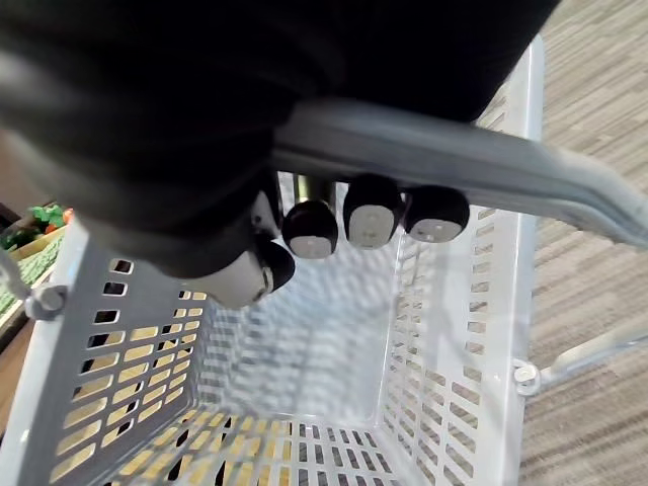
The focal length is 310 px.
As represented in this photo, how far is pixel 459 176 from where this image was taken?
7.8cm

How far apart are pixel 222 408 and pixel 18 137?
0.318m

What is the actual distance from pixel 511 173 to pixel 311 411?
0.979ft

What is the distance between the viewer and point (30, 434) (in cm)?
12.3

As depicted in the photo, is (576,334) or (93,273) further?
(576,334)

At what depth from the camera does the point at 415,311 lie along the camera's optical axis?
0.284 metres

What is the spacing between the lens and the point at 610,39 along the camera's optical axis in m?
0.854

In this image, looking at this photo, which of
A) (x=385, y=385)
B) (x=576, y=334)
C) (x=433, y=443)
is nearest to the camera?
(x=433, y=443)

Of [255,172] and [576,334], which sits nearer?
[255,172]

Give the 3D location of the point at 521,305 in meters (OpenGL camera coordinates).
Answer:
(0.118, -0.028, -0.175)

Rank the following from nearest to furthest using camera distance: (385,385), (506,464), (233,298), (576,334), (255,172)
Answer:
(255,172) < (233,298) < (506,464) < (385,385) < (576,334)

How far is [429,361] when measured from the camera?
0.793ft

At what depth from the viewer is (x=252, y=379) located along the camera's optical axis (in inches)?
12.47

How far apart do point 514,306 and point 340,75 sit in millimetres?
169

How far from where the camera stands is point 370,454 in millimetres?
266

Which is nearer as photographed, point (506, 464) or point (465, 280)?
point (506, 464)

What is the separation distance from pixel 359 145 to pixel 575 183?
59 mm

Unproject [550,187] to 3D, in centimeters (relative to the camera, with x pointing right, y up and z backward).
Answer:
(6.2, 1.8, -8.1)

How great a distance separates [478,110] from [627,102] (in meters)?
1.070

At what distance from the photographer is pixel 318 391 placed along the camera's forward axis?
0.314 metres

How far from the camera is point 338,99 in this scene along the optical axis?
68 mm

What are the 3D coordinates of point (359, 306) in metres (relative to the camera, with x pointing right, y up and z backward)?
(0.049, -0.056, -0.337)

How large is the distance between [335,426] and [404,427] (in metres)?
0.073
